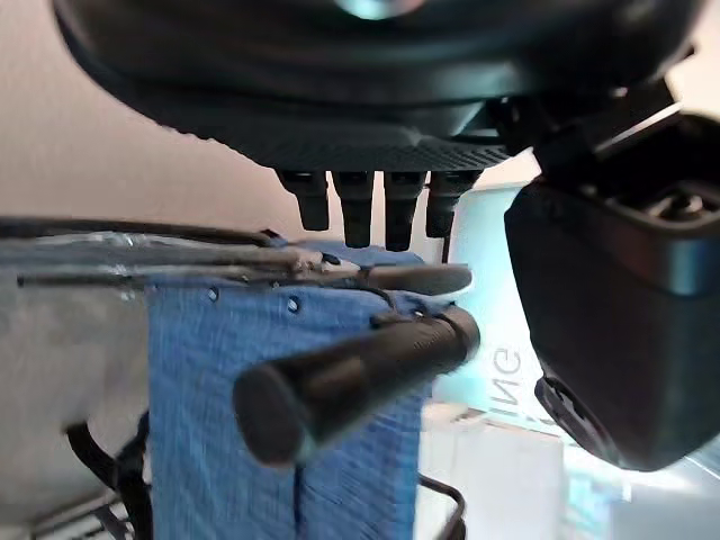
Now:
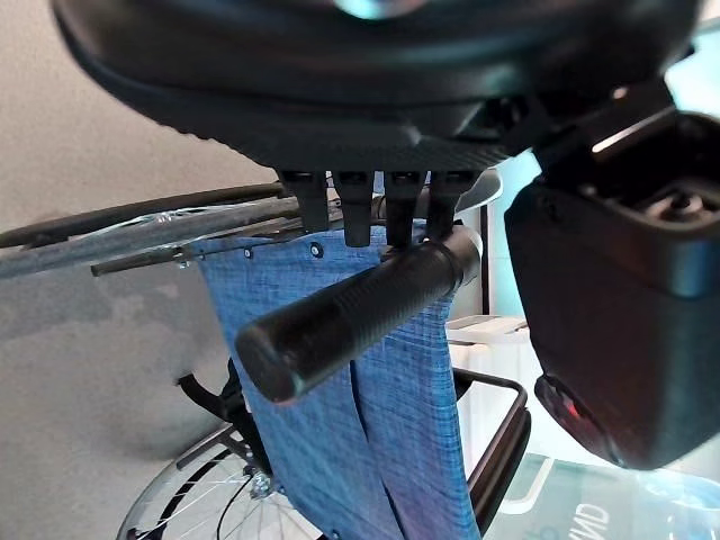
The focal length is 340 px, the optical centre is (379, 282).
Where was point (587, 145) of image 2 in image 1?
on the gripper
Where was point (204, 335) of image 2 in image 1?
[116, 378]
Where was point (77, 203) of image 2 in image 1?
[19, 203]
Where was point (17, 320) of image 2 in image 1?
out of view
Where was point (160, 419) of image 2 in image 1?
[30, 473]
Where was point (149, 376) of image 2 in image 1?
[32, 417]
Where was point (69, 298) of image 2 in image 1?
out of view
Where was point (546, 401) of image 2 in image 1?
on the gripper
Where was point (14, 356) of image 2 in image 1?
out of view
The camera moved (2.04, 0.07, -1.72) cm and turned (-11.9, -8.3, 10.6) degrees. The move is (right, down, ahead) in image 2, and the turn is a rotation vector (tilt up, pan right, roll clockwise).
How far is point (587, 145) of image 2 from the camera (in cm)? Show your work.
Same point in image 1: it moves with the camera, so can't triangulate
Depth by eye ≈ 5.8 cm
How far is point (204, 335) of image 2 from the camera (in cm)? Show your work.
Same point in image 1: (116, 378)
Lens distortion: small
With the camera's turn undone = (116, 378) rotated by (11.9, 8.3, -10.6) degrees = (209, 336)
Disparity in x = 209 - 204 = 5 px, too small to triangulate
Depth by eye ≈ 80.2 cm
